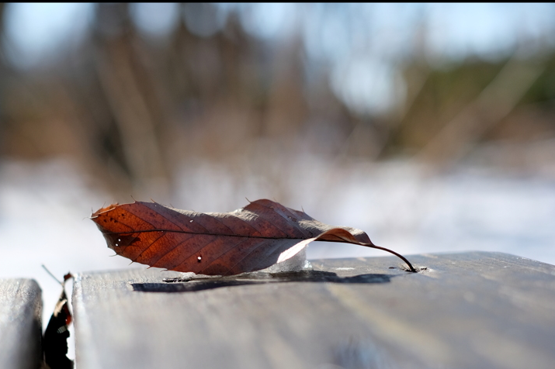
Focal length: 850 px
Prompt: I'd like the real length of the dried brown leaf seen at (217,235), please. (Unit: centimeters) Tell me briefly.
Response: It comes to about 11.0 cm.

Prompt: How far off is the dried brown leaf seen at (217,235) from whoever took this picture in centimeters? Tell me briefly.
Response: It's 30.7 cm away.

